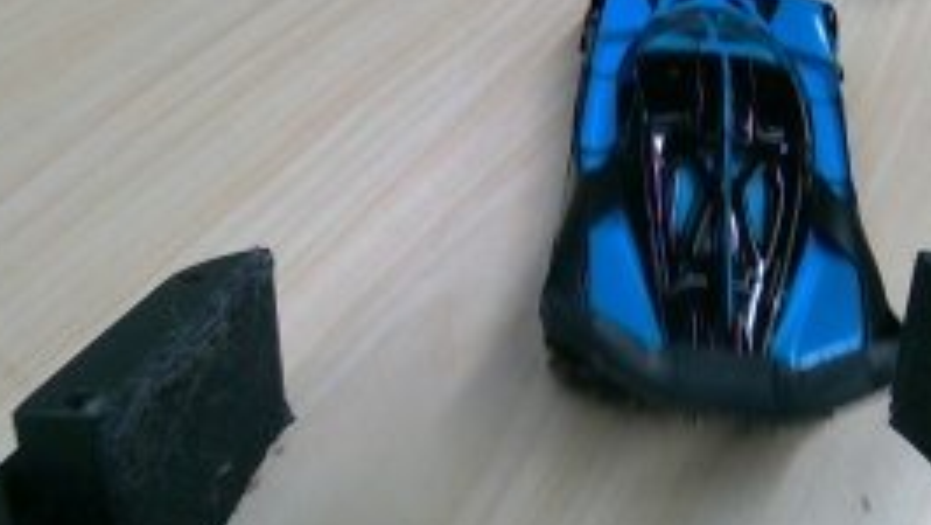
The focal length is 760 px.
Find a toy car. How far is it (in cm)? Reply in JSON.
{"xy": [715, 302], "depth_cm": 14.2}
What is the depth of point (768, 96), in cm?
17.2
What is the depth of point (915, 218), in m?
0.19
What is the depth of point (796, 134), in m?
0.17
